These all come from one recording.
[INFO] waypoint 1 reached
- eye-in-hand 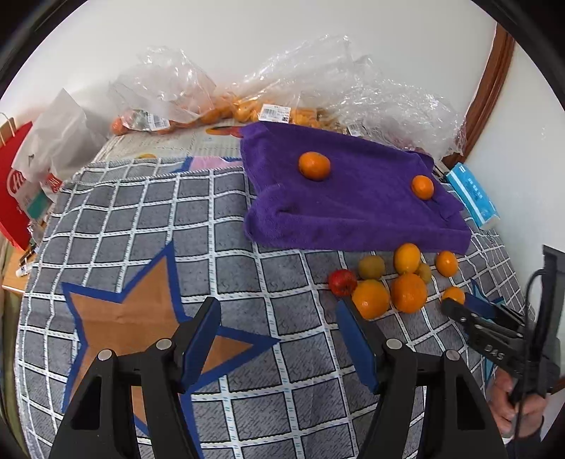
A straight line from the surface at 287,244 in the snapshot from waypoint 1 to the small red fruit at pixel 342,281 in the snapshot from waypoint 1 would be 0.059 metres long.
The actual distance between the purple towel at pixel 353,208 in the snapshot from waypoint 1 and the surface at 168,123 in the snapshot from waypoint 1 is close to 0.300 metres.
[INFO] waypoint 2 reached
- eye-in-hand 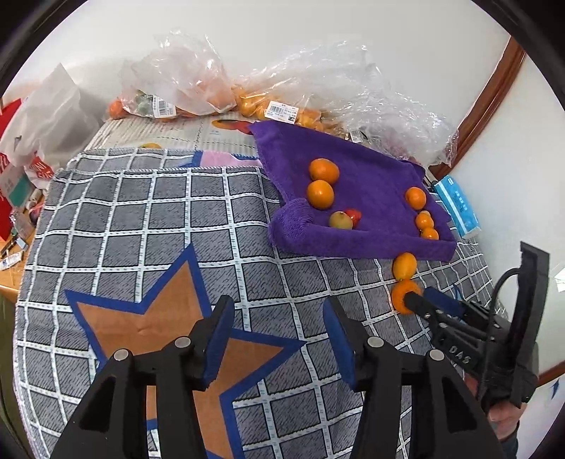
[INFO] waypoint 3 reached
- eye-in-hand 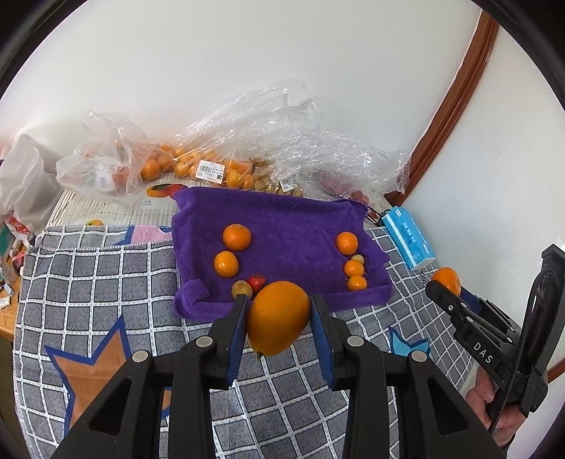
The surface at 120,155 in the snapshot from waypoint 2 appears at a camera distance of 0.203 metres.
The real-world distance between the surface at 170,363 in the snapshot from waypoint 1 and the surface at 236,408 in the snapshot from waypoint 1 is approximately 0.083 metres.
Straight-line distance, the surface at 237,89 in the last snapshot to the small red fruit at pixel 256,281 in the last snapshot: 0.372 metres.
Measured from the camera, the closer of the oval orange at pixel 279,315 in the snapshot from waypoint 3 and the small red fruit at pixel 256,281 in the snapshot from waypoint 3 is the oval orange.
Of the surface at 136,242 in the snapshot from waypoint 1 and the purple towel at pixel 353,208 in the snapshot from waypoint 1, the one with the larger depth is the purple towel at pixel 353,208 in the snapshot from waypoint 1.
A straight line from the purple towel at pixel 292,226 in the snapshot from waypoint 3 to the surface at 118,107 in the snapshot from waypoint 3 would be 0.445 metres long.
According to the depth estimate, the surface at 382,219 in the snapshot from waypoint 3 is 0.508 metres from the camera.
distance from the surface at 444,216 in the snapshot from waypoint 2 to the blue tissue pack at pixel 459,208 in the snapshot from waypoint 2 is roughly 0.137 metres
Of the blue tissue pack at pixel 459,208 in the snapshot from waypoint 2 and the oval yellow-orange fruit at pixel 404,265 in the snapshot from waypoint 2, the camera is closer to the oval yellow-orange fruit.
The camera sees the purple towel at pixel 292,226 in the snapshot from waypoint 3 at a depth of 0.394 metres.
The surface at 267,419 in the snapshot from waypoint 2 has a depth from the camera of 0.119 metres.
